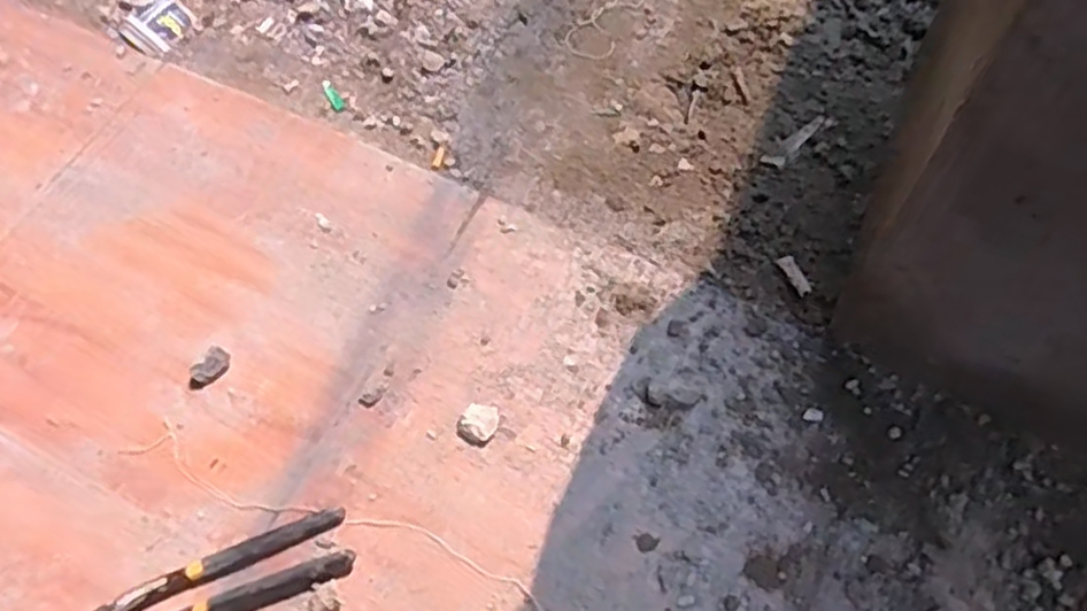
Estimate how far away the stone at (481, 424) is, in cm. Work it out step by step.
Endpoints: (456, 424), (499, 424)
True size ≈ 3.6 cm
Size in pixels = 499 - 456 = 43 px
Focal length ≈ 810 px
Distance = focal length · true size / size in pixels = 810 · 3.6 / 43 = 67.8 cm
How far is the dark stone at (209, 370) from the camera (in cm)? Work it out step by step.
Endpoints: (227, 350), (190, 388)
True size ≈ 4.6 cm
Size in pixels = √((227 - 190)² + (388 - 350)²) = 53 px
Distance = focal length · true size / size in pixels = 810 · 4.6 / 53 = 70.3 cm
